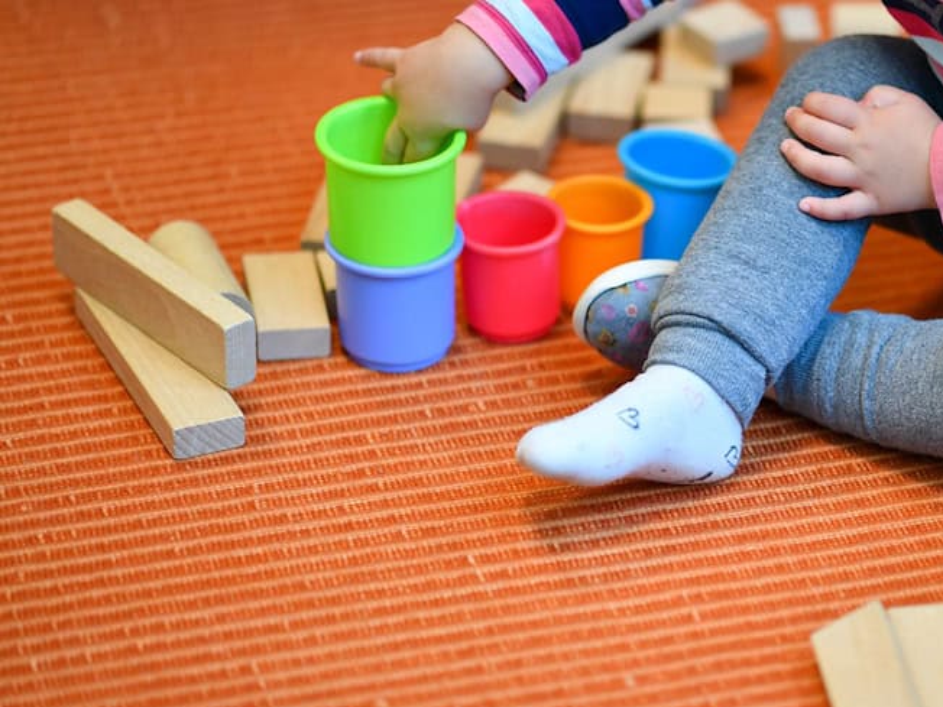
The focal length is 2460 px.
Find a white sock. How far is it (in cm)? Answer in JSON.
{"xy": [642, 435], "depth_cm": 127.4}
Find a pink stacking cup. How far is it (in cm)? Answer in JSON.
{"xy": [511, 263], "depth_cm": 139.9}
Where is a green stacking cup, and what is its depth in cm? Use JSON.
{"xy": [385, 190], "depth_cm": 132.1}
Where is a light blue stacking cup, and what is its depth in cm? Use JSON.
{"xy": [398, 310], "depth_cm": 137.2}
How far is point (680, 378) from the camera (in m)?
1.292
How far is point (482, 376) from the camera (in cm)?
140.4
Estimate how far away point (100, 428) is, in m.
1.337
